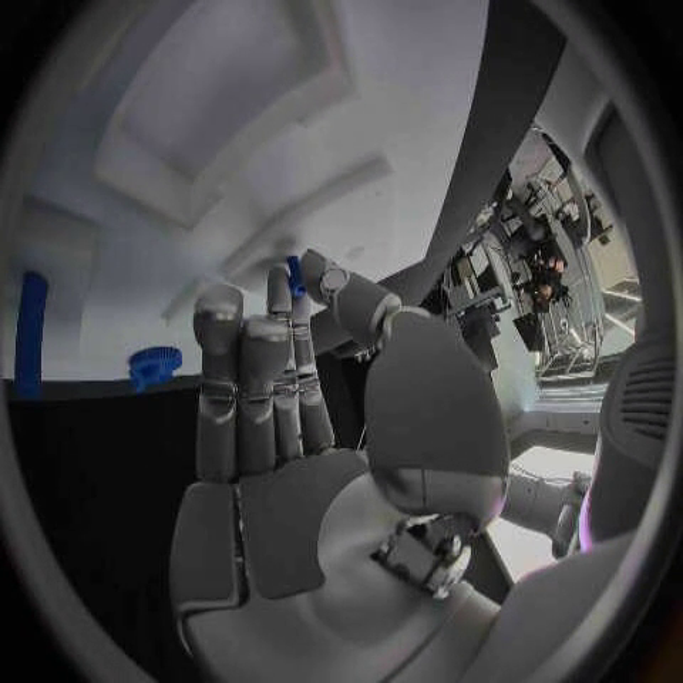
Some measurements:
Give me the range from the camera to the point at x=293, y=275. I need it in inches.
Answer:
4.5
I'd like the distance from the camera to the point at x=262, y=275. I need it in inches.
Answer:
5.0
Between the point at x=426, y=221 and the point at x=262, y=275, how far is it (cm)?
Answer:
14.3
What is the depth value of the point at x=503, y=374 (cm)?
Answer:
264.8
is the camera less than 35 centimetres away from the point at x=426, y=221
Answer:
Yes
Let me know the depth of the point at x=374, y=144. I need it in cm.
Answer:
7.2
